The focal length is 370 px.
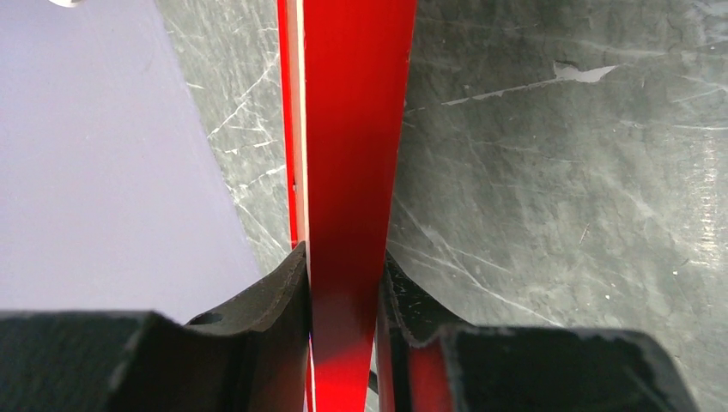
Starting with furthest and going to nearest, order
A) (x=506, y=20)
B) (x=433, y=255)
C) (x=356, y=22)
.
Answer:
1. (x=433, y=255)
2. (x=506, y=20)
3. (x=356, y=22)

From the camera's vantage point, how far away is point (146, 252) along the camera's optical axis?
0.584m

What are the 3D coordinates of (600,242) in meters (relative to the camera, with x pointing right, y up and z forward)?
(0.156, -0.022, 0.241)

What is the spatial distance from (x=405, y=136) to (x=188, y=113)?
45.7 cm

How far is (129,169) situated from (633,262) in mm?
634

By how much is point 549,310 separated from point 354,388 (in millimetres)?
212

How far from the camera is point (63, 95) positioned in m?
0.511

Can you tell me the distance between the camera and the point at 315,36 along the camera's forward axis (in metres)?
0.067

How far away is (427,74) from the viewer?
28.4 centimetres

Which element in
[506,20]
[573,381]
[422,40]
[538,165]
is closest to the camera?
[573,381]

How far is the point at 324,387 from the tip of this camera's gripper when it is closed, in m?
0.051

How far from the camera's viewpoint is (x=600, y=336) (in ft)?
0.109

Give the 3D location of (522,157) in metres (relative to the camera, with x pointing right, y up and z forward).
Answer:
(0.111, 0.035, 0.256)

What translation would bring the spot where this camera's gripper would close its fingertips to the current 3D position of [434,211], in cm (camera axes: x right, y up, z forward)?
(7.0, 1.5, 18.3)

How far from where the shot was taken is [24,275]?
0.486 metres

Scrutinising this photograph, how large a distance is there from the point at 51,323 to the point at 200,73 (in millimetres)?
610

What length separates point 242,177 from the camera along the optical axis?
0.597 m

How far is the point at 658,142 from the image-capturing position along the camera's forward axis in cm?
19.9

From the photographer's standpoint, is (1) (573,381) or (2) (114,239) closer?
(1) (573,381)

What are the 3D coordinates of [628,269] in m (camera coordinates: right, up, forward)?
(0.170, -0.039, 0.235)

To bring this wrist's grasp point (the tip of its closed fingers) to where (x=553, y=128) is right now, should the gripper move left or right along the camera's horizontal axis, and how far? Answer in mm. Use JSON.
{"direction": "right", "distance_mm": 127}

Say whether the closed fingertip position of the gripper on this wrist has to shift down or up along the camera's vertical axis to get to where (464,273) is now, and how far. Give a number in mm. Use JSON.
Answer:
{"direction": "down", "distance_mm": 42}

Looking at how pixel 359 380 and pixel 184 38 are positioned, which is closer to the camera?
pixel 359 380

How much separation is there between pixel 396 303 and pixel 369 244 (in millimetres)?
19

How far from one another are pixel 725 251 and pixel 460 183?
0.161 meters

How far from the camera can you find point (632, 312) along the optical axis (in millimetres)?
244
